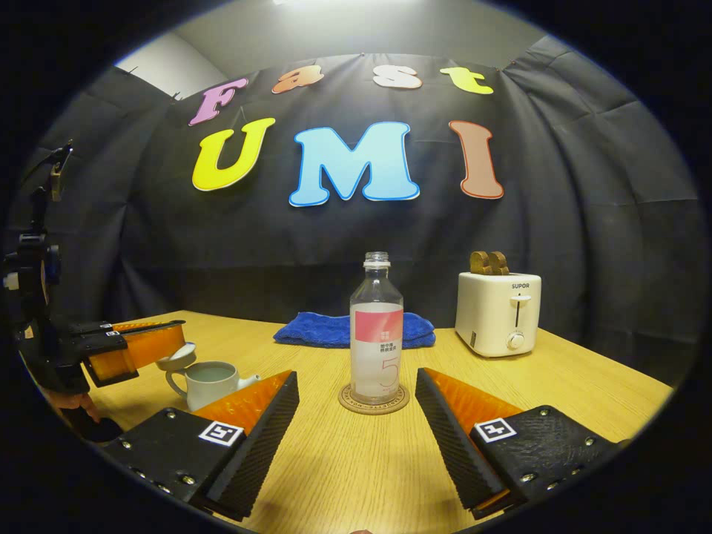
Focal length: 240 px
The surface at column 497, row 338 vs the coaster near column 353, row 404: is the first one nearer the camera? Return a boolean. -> false
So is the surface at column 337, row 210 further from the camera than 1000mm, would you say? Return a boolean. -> false
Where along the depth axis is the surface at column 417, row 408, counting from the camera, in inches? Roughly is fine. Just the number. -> 9
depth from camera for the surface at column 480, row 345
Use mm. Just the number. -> 362
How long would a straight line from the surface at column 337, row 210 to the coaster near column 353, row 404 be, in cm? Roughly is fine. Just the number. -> 52
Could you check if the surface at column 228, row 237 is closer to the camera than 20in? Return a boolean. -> false
